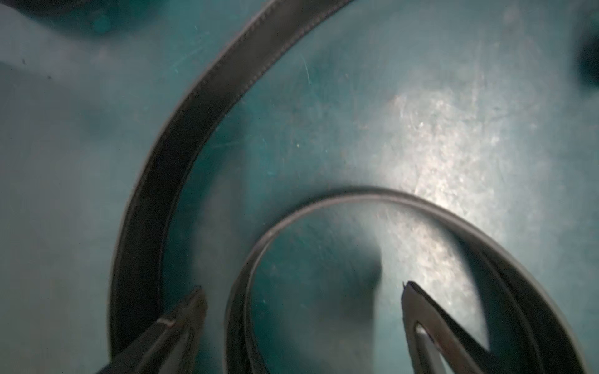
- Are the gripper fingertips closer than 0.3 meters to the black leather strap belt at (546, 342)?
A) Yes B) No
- A
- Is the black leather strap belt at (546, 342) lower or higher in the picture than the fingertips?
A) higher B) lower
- B
